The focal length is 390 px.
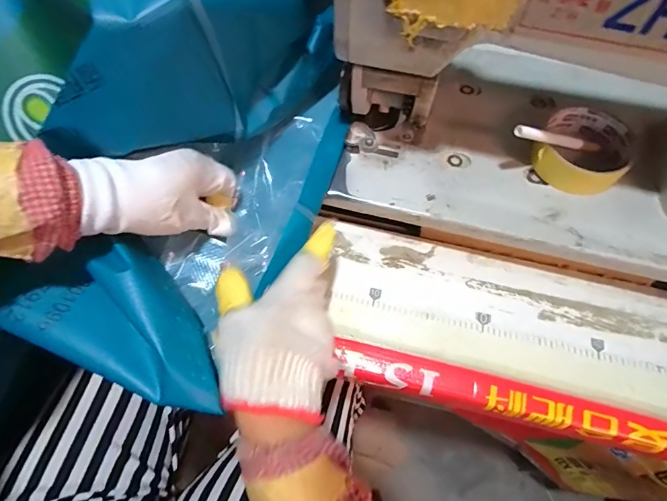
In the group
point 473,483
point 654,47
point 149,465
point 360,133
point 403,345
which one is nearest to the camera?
point 654,47

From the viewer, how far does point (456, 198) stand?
0.356m

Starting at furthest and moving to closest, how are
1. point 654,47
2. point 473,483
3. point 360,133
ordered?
1. point 473,483
2. point 360,133
3. point 654,47

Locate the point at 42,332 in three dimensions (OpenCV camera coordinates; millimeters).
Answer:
(-203, 57, 273)

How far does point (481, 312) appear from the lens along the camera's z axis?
1.193ft

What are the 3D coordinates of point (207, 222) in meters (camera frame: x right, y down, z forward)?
(-0.104, -0.023, 0.325)

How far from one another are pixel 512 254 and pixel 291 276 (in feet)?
0.779

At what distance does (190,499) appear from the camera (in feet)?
1.342

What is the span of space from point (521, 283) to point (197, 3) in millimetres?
349

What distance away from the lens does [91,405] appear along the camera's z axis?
0.411 meters

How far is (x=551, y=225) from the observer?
0.343 m

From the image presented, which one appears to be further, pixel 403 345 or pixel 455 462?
pixel 455 462

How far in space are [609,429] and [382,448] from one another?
760 mm

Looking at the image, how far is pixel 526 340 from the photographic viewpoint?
35.2 centimetres

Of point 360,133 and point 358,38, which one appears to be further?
point 360,133

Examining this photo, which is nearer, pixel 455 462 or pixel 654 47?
pixel 654 47

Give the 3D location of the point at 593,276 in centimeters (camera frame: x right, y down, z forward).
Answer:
(25.3, 2.5, 38.2)

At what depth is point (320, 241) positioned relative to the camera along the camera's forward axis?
0.976 ft

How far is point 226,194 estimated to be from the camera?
0.342 metres

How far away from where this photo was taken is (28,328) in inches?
10.73

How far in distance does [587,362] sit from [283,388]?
27.1cm

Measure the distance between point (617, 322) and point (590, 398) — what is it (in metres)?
0.081

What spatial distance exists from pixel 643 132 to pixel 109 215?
47.8cm
